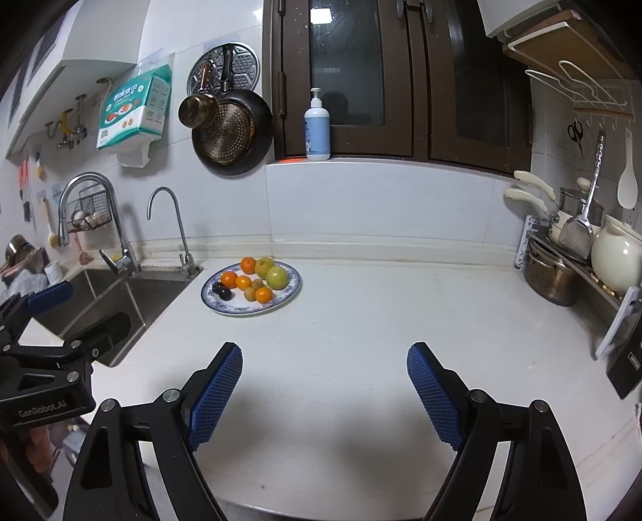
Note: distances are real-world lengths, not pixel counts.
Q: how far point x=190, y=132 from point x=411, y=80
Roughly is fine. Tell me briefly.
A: Point x=190, y=132 and point x=411, y=80 sit about 58 cm from each other.
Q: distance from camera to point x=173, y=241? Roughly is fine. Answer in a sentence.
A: Relative to the camera, point x=173, y=241 sits at a depth of 66 cm.
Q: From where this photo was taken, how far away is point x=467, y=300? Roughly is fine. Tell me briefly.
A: From the lens, point x=467, y=300 is about 45 cm away.
